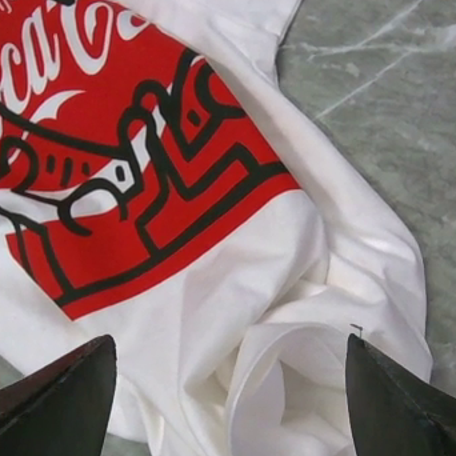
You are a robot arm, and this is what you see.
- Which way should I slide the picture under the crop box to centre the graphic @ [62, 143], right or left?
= right
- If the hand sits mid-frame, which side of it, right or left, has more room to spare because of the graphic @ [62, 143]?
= right
